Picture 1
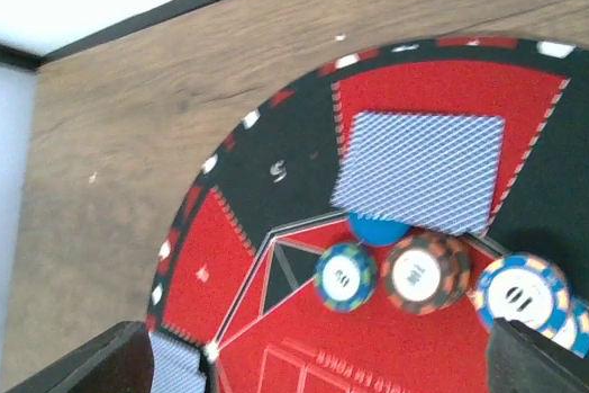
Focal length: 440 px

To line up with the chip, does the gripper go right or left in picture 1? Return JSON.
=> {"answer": "right"}
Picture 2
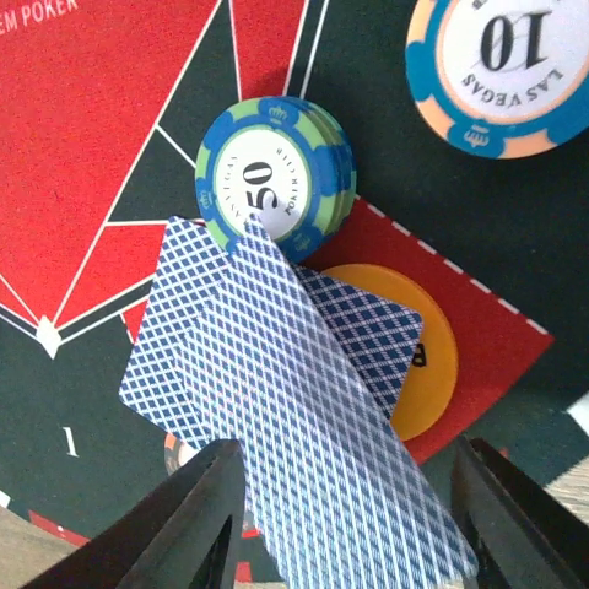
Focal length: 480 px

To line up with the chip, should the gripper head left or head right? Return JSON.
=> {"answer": "right"}
